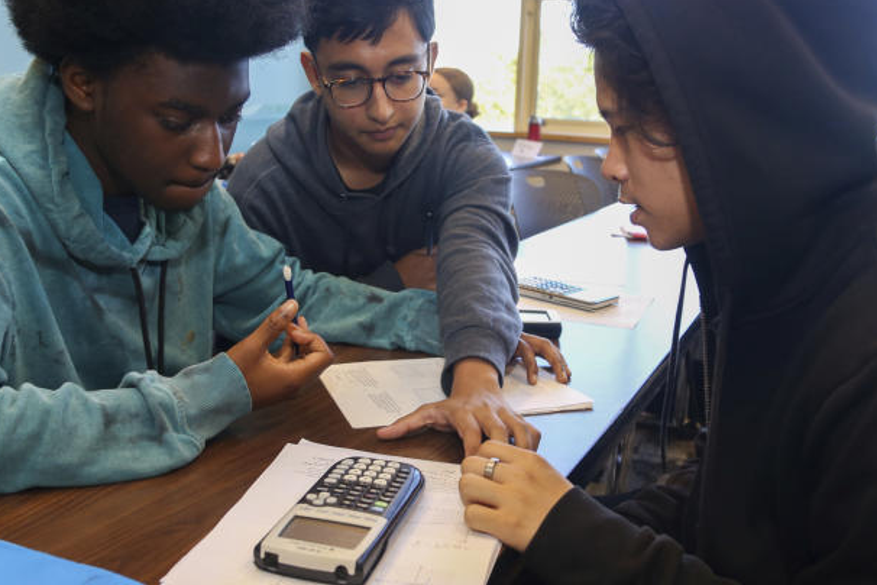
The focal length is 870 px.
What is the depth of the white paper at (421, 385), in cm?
127.1
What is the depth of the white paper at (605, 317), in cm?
177.1
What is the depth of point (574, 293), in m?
1.837
